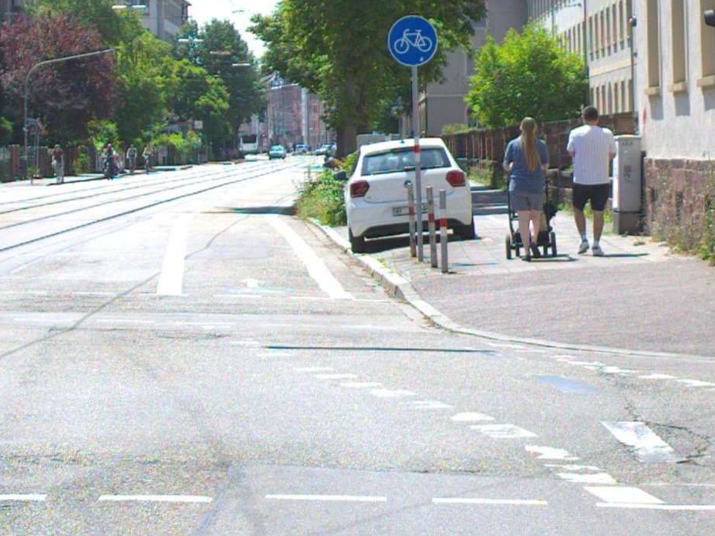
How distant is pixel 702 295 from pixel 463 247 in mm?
10534

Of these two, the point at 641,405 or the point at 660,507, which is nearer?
the point at 660,507

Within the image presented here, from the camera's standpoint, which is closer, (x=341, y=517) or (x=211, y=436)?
(x=341, y=517)

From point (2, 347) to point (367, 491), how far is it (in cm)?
831

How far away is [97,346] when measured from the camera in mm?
19600

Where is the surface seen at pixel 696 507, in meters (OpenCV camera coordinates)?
(1.46, 1.02, 11.41)

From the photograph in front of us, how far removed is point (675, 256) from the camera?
29.2m

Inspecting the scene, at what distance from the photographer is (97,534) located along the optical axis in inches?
408

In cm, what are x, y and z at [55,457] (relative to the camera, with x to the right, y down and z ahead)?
(-143, 89, 1255)

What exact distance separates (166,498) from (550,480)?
186cm

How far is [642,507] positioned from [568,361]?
24.6 ft

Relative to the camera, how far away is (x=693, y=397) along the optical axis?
51.6 ft

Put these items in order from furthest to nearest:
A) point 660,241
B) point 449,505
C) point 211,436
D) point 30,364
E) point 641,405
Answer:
point 660,241 > point 30,364 > point 641,405 > point 211,436 > point 449,505

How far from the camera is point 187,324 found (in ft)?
72.8

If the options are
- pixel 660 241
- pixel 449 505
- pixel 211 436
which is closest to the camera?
pixel 449 505

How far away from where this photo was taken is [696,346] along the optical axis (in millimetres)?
20065

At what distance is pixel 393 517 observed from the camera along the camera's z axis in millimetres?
10695

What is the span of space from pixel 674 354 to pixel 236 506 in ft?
29.6

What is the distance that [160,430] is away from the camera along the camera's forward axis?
13587 millimetres

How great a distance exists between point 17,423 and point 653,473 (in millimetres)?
3598

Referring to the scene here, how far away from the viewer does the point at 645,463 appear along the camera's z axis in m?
12.7

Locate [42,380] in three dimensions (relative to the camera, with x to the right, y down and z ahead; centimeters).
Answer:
(-201, 71, 1683)

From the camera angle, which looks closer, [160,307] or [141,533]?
[141,533]
